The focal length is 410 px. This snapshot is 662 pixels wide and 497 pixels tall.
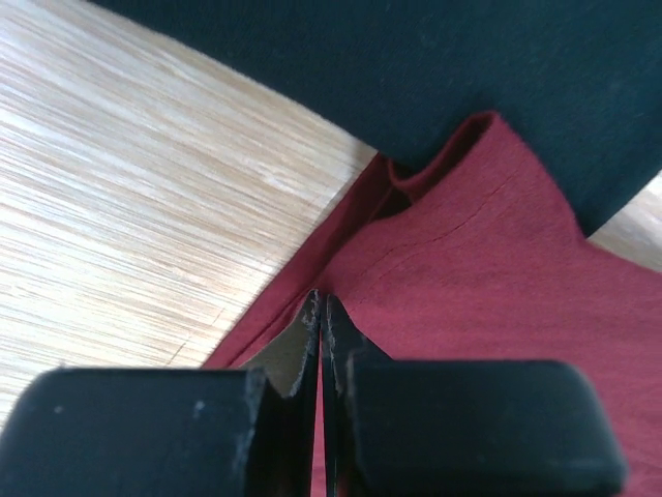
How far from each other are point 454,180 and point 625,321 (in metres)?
0.12

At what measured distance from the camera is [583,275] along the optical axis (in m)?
0.15

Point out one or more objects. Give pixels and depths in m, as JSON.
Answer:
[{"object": "black t-shirt", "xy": [414, 72], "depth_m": 0.108}]

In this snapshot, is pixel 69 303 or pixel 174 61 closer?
pixel 174 61

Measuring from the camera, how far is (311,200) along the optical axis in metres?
0.14

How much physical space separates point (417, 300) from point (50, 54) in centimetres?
14.1

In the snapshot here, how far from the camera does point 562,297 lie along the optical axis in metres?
0.16

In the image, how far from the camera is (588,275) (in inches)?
5.74

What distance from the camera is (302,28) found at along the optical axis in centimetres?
10.1

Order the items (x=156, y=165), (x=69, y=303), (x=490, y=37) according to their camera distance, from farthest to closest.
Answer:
(x=69, y=303) → (x=156, y=165) → (x=490, y=37)

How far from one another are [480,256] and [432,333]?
53mm

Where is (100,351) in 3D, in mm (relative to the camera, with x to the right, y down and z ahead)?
(-97, 42, 169)

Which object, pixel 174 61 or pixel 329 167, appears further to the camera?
pixel 329 167

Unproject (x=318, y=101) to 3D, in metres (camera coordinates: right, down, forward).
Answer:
(-0.004, -0.042, 0.113)

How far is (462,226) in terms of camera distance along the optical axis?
4.79 inches

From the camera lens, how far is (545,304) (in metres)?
0.16

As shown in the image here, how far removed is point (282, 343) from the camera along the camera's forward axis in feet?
0.31
